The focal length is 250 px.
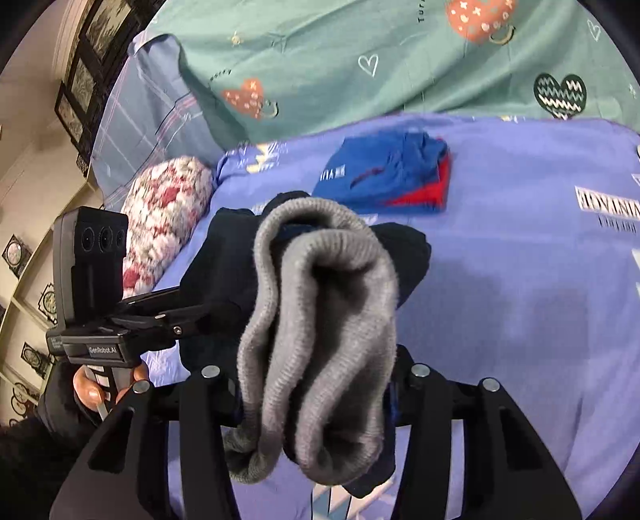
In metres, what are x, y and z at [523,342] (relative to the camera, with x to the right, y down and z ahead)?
(0.210, 0.084, 0.180)

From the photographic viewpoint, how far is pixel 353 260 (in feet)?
0.233

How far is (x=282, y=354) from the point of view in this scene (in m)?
0.068

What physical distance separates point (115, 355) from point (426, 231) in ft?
1.218

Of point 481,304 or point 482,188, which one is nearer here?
point 481,304

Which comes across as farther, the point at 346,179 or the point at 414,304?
the point at 346,179

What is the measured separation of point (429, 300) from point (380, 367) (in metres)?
0.220

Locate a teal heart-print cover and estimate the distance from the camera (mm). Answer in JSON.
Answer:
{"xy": [360, 60], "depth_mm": 379}

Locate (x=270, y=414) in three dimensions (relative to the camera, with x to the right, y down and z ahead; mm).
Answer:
(-16, 49, 67)

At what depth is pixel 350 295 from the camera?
0.247 ft

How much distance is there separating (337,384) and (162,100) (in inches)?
36.88

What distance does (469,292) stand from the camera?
243 millimetres

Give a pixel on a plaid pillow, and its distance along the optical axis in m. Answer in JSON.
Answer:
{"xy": [144, 116], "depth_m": 0.654}

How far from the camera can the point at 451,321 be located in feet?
0.775

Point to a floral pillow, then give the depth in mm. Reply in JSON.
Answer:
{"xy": [164, 224], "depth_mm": 612}

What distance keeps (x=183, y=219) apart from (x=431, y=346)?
70.3 centimetres

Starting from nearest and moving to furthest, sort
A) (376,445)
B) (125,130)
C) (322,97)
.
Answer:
(376,445) < (322,97) < (125,130)

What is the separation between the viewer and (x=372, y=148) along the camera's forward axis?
0.388 meters

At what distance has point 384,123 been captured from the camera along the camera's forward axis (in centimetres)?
44.6

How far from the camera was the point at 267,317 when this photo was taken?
2.84 inches

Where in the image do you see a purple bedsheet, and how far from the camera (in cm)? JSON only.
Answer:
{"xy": [521, 281], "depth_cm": 21.5}

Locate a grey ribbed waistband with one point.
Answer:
[320, 321]
